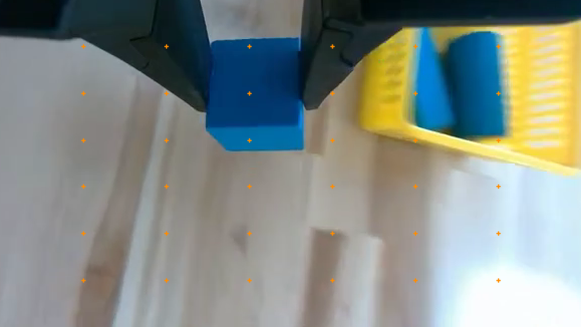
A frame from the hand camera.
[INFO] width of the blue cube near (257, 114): 2.7 centimetres.
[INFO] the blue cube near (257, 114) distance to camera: 9.5 centimetres.
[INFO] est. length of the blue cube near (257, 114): 3.8 centimetres.
